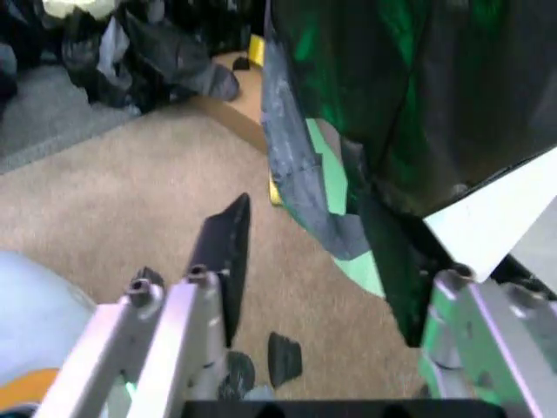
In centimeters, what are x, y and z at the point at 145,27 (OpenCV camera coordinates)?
(-28.7, -30.5, 63.1)

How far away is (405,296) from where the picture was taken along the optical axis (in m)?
0.098

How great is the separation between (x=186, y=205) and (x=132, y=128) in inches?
9.35

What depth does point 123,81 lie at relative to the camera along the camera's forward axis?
0.636m

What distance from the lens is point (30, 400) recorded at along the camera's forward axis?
164 millimetres

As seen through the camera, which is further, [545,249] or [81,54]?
[81,54]

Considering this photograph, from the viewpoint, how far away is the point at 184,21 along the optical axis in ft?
2.310

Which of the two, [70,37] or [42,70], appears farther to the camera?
[42,70]

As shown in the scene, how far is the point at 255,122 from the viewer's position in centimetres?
65.3

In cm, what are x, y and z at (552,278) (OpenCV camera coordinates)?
(46.5, 8.7, 46.5)

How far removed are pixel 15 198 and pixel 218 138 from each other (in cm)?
40.4

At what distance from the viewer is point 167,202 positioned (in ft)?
1.876

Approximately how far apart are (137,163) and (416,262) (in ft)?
2.086

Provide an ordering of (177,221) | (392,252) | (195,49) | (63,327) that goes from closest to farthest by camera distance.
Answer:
(392,252) → (63,327) → (177,221) → (195,49)

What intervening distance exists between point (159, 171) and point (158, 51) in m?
0.209

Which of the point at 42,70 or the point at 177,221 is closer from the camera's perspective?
the point at 177,221

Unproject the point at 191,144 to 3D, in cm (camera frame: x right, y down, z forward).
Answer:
(-19.6, -11.5, 66.9)

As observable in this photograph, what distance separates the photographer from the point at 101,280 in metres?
0.468

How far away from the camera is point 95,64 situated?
620 mm

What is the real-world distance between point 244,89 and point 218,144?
0.124 m

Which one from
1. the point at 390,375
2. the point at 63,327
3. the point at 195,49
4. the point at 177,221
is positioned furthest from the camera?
the point at 195,49

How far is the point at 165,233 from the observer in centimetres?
53.1

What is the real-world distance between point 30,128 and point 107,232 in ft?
1.058
